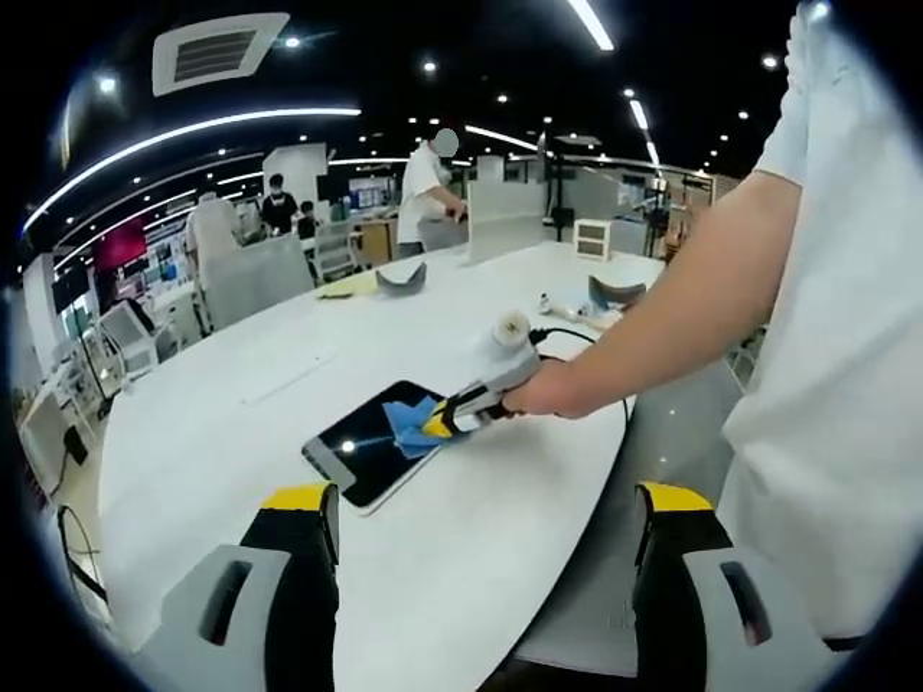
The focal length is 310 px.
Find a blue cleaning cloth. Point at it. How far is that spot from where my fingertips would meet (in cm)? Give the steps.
Where the fingertips would meet: pixel (473, 472), depth: about 12.4 cm
Blue cleaning cloth: pixel (405, 418), depth: about 40.9 cm
Forward = object depth - fingertip depth = 40.9 - 12.4 = 28.5 cm
Right of the fingertips: about -10.0 cm
Down from the fingertips: about 3.9 cm
Distance = sqrt(forward^2 + right^2 + down^2) = sqrt(28.5^2 + (-10.0)^2 + 3.9^2) = 30.5 cm
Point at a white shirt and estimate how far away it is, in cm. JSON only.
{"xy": [421, 173], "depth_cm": 151.2}
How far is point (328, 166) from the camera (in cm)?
465.8
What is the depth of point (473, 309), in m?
0.836
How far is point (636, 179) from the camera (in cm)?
471.7
